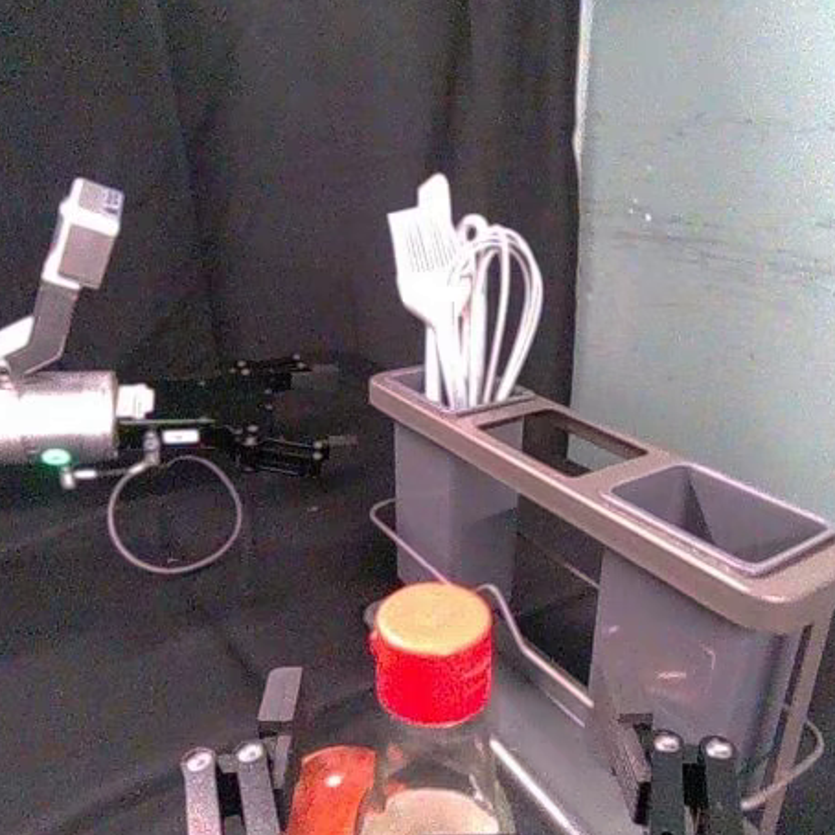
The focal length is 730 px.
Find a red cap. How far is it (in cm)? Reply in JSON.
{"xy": [433, 629], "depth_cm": 17.6}
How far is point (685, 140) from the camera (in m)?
0.82
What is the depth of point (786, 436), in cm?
80.2
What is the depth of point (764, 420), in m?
0.82
